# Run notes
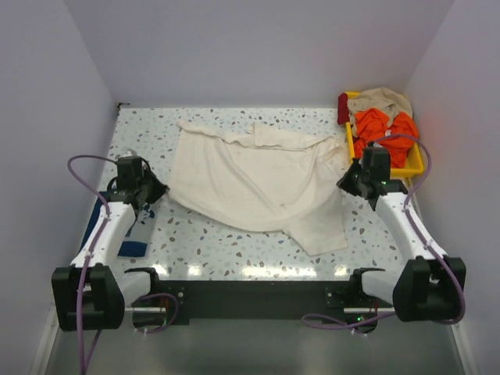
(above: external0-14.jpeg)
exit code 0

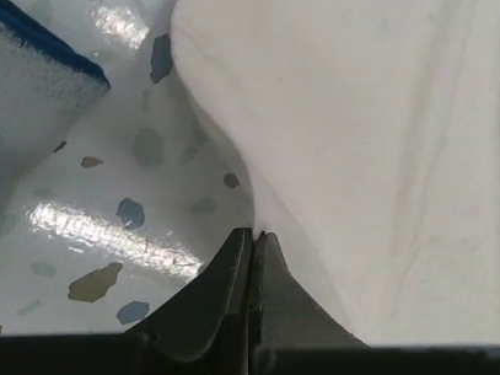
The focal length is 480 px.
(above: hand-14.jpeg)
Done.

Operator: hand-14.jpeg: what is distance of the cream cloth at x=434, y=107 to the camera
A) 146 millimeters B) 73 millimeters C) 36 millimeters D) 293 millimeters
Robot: D
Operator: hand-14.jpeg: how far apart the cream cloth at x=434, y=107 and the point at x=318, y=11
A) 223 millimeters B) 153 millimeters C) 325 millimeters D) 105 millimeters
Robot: D
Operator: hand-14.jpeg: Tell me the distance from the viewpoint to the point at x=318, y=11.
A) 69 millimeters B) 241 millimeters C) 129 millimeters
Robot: B
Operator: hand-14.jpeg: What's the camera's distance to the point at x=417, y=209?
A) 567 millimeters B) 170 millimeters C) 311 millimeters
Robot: C
